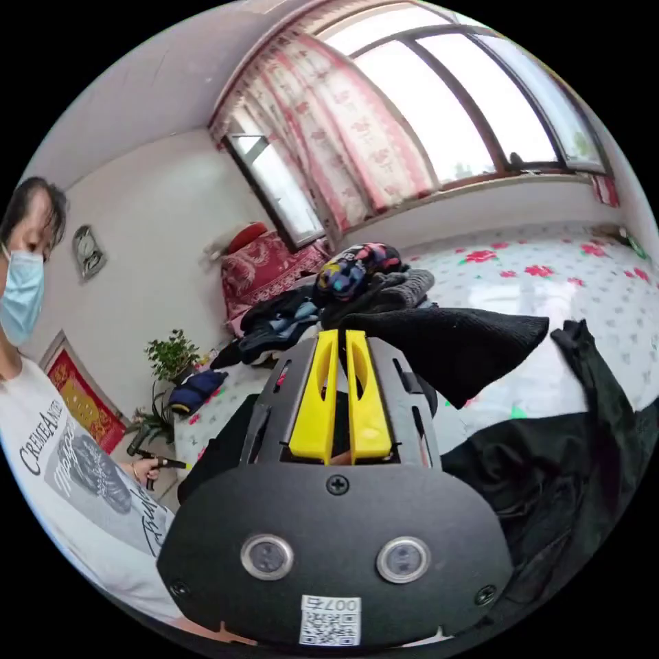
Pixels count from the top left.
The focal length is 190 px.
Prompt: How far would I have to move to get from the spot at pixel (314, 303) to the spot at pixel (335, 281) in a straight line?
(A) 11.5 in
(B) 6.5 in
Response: A

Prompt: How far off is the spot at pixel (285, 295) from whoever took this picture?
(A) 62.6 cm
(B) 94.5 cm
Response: B

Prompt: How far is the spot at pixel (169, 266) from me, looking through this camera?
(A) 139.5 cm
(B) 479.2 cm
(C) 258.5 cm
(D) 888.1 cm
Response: A

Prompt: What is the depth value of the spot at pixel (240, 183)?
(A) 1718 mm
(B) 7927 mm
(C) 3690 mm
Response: A

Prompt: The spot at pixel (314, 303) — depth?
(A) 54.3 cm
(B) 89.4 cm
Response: B

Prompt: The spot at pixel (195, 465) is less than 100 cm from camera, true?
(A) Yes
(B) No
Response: A

